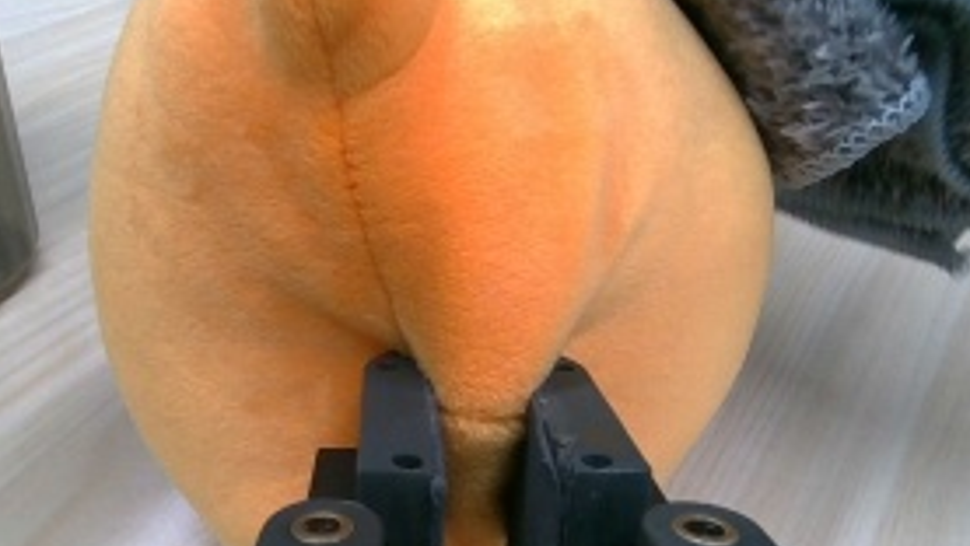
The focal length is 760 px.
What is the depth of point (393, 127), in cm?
8.0
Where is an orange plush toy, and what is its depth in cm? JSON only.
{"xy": [432, 218], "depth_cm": 8.4}
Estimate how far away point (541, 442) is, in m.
0.084
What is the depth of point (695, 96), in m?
0.116
